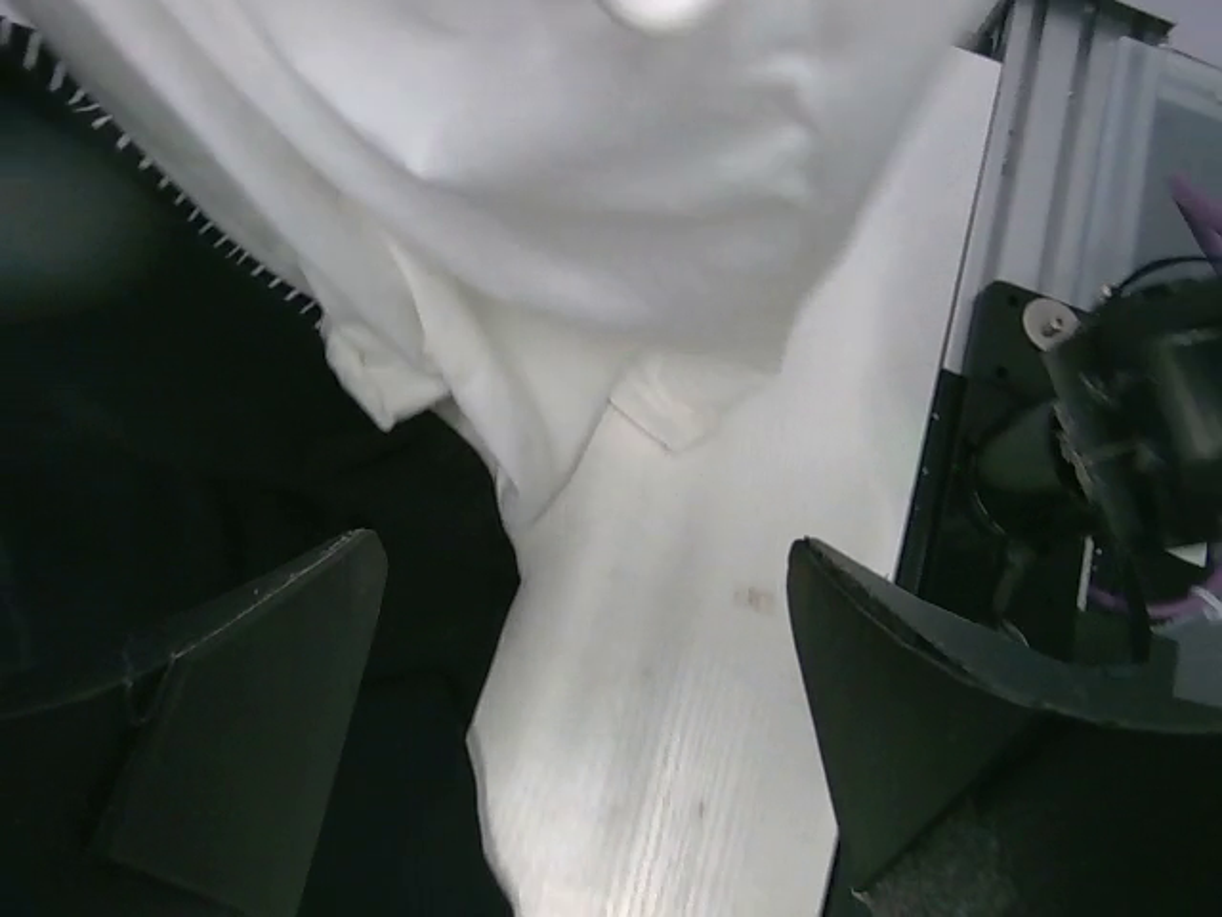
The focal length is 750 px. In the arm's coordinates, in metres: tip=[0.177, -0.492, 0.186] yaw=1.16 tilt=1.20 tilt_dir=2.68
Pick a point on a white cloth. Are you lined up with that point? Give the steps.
White cloth: at (363, 119)
Where the gripper would land if lowered straight down: (547, 631)
Offset right in the picture ~ -0.053 m
Offset up in the picture ~ 0.097 m
Picture right, in the arm's axes = (cos(yaw), sin(yaw)) = (cos(1.16), sin(1.16)) = (0.399, 0.917)
Picture up, in the arm's axes = (-sin(yaw), cos(yaw)) = (-0.917, 0.399)
Move = offset right * picture right + offset up * picture up = -0.053 * (0.399, 0.917) + 0.097 * (-0.917, 0.399) = (-0.110, -0.010) m
Goal = tip + move = (0.177, -0.492) + (-0.110, -0.010) = (0.067, -0.502) m
Length of the move = sqrt((-0.110)**2 + (-0.010)**2) = 0.110 m
Lined up (within 0.02 m)? 0.110 >= 0.02, so no
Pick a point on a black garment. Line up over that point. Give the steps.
Black garment: at (184, 449)
Where the gripper would land if lowered straight down: (547, 631)
Offset right in the picture ~ -0.114 m
Offset up in the picture ~ 0.042 m
Picture right, in the arm's axes = (cos(yaw), sin(yaw)) = (cos(1.16), sin(1.16)) = (0.399, 0.917)
Picture up, in the arm's axes = (-sin(yaw), cos(yaw)) = (-0.917, 0.399)
Move = offset right * picture right + offset up * picture up = -0.114 * (0.399, 0.917) + 0.042 * (-0.917, 0.399) = (-0.084, -0.088) m
Goal = tip + move = (0.177, -0.492) + (-0.084, -0.088) = (0.093, -0.580) m
Length of the move = sqrt((-0.084)**2 + (-0.088)**2) = 0.122 m
Lined up already (within 0.02 m)? 0.122 >= 0.02, so no
